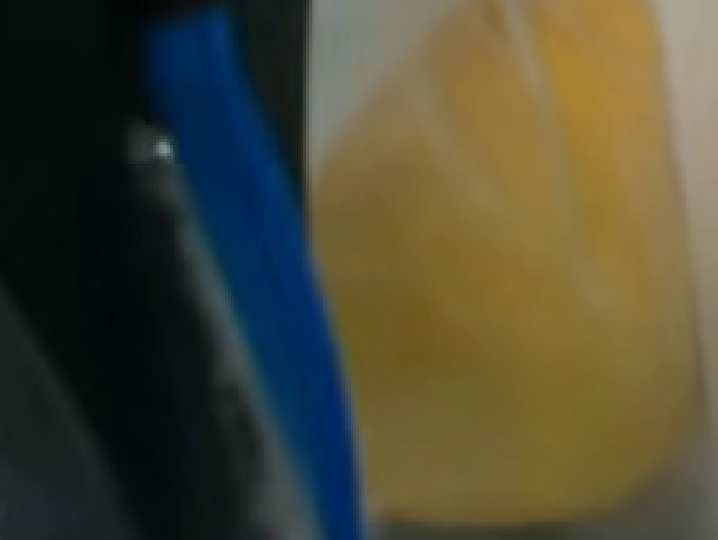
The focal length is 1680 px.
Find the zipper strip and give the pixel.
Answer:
(274, 329)

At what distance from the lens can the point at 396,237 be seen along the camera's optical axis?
0.744ft

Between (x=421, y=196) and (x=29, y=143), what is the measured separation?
0.13 m

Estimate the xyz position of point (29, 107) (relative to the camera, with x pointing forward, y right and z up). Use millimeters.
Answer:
(92, -18, 9)

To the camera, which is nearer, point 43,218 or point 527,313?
point 43,218

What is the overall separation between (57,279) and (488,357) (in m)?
0.14

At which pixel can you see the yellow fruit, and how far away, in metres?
[530, 246], 0.223 metres

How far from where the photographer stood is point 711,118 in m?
0.25

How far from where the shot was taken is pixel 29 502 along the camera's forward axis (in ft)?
0.38

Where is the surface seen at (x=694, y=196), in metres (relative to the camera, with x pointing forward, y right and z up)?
(0.254, 0.050, 0.011)

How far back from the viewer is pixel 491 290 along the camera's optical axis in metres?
0.22

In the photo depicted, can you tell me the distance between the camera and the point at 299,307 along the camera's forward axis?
102 mm

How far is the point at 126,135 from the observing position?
98 mm

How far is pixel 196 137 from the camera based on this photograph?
9.9 centimetres

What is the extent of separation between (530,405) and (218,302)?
5.30 inches

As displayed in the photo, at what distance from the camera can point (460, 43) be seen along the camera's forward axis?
23.0 cm

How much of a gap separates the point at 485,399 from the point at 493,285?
0.062 ft

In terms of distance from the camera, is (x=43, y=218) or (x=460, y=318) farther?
(x=460, y=318)
